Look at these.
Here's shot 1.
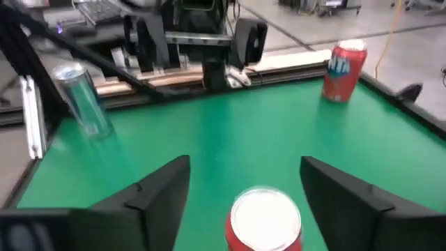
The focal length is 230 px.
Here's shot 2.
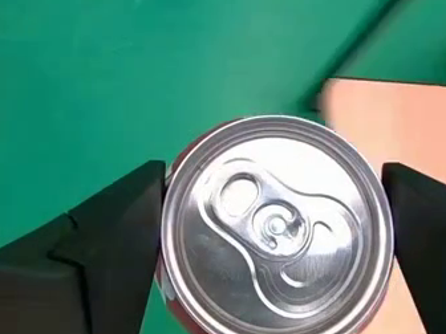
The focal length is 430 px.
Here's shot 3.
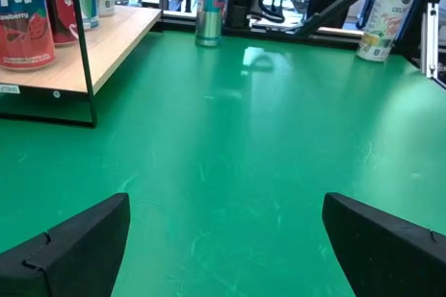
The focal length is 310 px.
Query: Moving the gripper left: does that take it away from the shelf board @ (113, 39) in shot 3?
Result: Nope.
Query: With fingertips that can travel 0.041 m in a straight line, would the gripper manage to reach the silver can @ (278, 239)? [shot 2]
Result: Yep.
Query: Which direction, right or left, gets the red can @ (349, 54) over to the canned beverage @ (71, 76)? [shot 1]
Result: Left.
